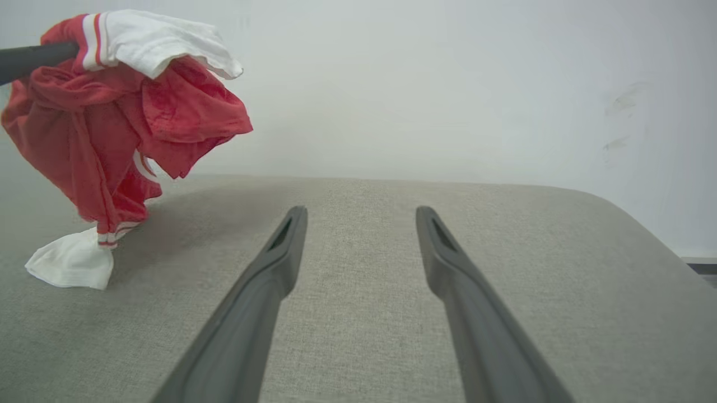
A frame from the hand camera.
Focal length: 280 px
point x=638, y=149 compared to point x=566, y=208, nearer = point x=566, y=208
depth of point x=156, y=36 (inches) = 8.1
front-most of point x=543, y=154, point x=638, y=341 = point x=638, y=341
